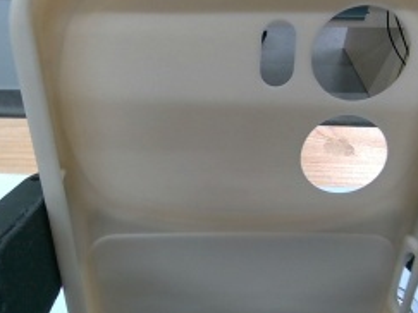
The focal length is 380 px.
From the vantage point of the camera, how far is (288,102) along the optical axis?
0.069m

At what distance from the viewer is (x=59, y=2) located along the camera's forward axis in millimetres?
63

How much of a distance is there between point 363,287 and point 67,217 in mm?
69

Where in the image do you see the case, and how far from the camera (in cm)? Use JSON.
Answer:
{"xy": [253, 167], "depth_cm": 7.5}

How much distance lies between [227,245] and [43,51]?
55mm

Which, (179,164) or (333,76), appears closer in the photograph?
(179,164)

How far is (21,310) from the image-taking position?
0.070 m

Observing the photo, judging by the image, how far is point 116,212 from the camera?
8.2 centimetres

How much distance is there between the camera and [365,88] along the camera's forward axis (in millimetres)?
1556

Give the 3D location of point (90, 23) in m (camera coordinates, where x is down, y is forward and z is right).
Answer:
(-0.023, 0.065, -0.021)

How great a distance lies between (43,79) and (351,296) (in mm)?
82

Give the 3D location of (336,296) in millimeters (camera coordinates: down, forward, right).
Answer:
(33, 89, 30)

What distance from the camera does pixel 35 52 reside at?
6.4 cm

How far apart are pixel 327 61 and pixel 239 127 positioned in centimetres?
180.9

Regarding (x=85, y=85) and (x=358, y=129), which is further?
(x=358, y=129)

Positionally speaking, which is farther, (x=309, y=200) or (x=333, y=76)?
(x=333, y=76)

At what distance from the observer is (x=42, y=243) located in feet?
0.249

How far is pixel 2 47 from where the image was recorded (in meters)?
1.288
